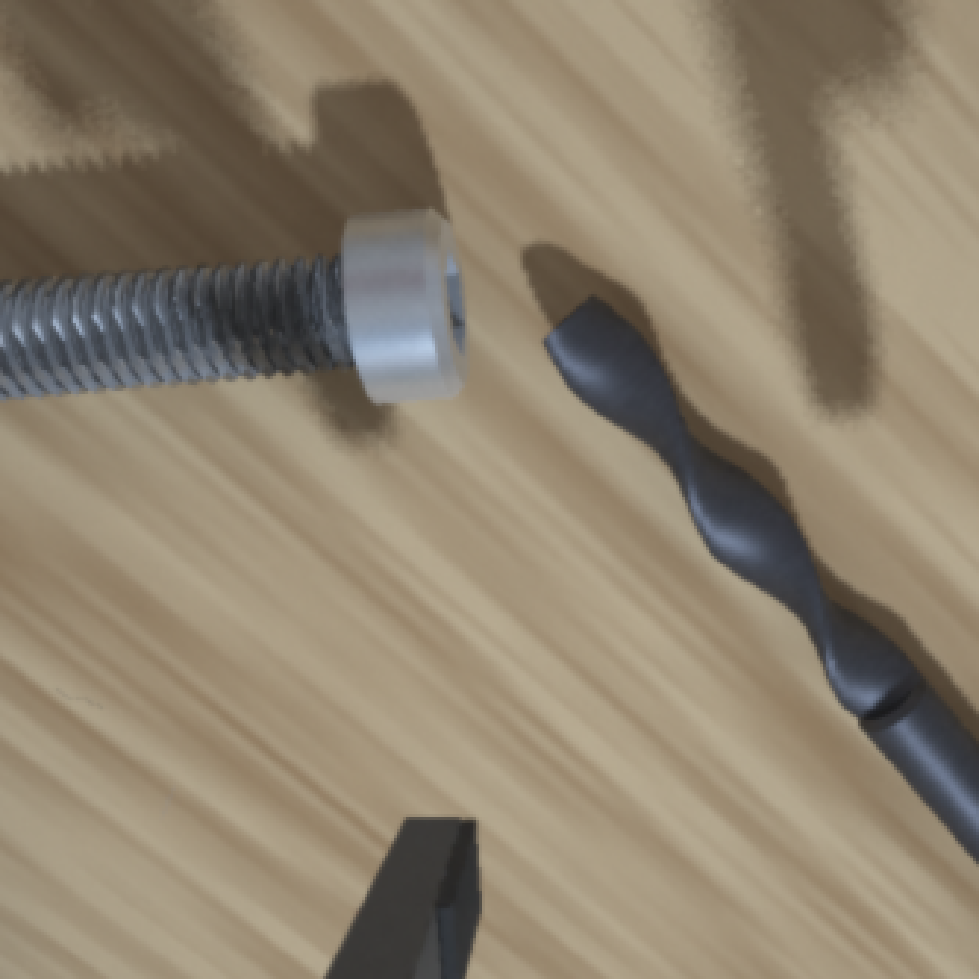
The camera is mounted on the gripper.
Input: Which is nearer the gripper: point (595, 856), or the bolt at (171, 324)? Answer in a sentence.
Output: It's point (595, 856).
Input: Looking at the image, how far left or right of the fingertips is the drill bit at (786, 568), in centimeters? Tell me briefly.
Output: From here, 0.9 centimeters right.
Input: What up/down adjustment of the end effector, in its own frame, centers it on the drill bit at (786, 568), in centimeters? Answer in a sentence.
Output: Moving 2.2 centimeters up aligns it.
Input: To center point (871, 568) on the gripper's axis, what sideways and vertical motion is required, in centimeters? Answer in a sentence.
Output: The move is 2.3 centimeters right and 1.9 centimeters up.
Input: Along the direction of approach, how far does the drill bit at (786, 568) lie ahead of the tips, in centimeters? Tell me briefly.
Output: Looks like 4.1 centimeters.
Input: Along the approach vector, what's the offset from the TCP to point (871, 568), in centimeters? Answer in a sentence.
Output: It's 5.2 centimeters.
